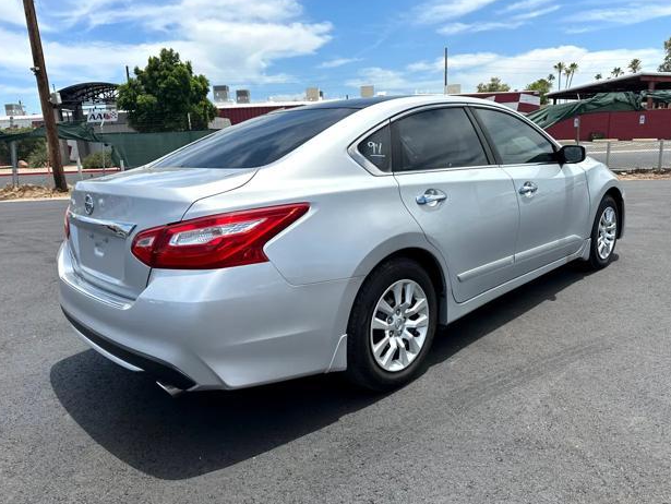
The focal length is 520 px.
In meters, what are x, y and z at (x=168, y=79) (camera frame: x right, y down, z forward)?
(-12.59, -13.05, 39.60)

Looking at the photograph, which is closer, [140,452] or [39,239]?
[140,452]

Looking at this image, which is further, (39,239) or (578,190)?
(39,239)

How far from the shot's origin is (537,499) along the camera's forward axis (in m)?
2.16

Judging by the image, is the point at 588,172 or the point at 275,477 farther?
the point at 588,172

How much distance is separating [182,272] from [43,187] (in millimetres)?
18036

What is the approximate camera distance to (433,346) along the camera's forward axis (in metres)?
3.67

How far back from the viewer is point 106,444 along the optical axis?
266cm

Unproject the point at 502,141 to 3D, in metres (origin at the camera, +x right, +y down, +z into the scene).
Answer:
(1.26, -0.84, 3.96)

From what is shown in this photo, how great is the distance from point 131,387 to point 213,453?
0.96 m

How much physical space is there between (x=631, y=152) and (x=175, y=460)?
2969cm

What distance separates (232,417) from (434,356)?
1393 mm

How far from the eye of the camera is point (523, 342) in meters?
3.66

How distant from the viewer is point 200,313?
2.22 metres

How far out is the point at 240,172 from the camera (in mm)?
2626

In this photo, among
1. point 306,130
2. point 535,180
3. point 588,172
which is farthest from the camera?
point 588,172

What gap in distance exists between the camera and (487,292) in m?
3.62

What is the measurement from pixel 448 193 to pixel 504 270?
0.86m

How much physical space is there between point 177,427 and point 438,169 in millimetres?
2128

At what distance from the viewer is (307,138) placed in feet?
9.68

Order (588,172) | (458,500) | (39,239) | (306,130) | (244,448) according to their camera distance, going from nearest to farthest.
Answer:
(458,500) → (244,448) → (306,130) → (588,172) → (39,239)

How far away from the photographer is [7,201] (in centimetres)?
1568

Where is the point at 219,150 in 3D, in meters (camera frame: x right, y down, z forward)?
(-0.74, -0.65, 3.34)
